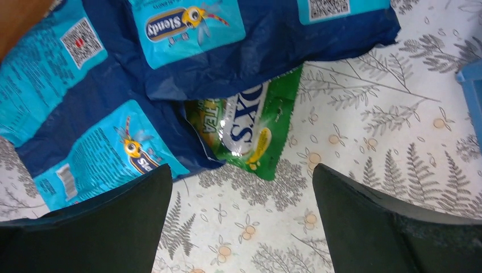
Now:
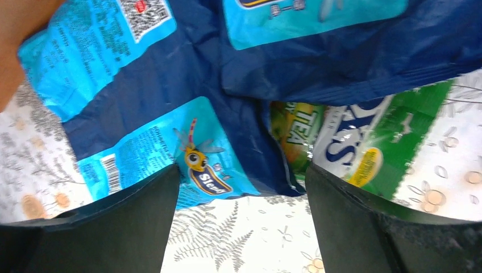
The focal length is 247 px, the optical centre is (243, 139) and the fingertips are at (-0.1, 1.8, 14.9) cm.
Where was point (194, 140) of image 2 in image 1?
[130, 133]
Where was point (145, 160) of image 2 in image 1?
[93, 157]
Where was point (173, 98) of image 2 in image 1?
[110, 104]
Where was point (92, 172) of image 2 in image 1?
[49, 185]
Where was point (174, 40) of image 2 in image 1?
[107, 63]
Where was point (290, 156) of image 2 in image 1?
[207, 142]
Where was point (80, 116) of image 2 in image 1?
[34, 138]
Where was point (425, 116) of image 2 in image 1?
[290, 101]
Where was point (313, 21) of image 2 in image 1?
[196, 46]
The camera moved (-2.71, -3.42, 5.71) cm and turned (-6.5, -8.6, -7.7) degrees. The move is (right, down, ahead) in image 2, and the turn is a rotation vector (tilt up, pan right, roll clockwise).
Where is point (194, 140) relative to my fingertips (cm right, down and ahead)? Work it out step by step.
Same point in image 1: (130, 133)
Lens distortion: small
Corrected for the turn = (130, 133) rotated by (6.5, 8.6, 7.7) degrees = (175, 94)
Parallax in y = 94 - 140 = -46 px
Pixels from centre = 94 - 139 = -45 px
Depth = (focal length * move down - pixels from centre * move ahead) / parallax = (247 * (-3.42) - (-45) * 5.71) / (-46) = (-844.74 - (-256.95)) / (-46) = -587.79 / (-46) = 12.8 cm
Right of the camera = (x - centre x) * depth / focal length = (194 - 243) * 12.8 / 247 = -2.5 cm
Down from the camera = (y - centre y) * depth / focal length = (140 - 139) * 12.8 / 247 = 0.1 cm
From the fingertips = (right, down, depth) - fingertips = (-2.5, 0.1, 12.8) - (-0.1, 1.8, 14.9) = (-2.4, -1.7, -2.1) cm
Between the fingers? no
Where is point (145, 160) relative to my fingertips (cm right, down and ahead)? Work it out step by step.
Same point in image 1: (93, 157)
Lens distortion: small
Corrected for the turn = (93, 157) rotated by (6.5, 8.6, 7.7) degrees = (140, 112)
Parallax in y = 112 - 160 = -48 px
Pixels from centre = 112 - 139 = -27 px
Depth = (focal length * move down - pixels from centre * move ahead) / parallax = (247 * (-3.42) - (-27) * 5.71) / (-48) = (-844.74 - (-154.17)) / (-48) = -690.57 / (-48) = 14.4 cm
Right of the camera = (x - centre x) * depth / focal length = (145 - 243) * 14.4 / 247 = -5.7 cm
Down from the camera = (y - centre y) * depth / focal length = (160 - 139) * 14.4 / 247 = 1.2 cm
From the fingertips = (right, down, depth) - fingertips = (-5.7, 1.2, 14.4) - (-0.1, 1.8, 14.9) = (-5.6, -0.6, -0.5) cm
Between the fingers? no
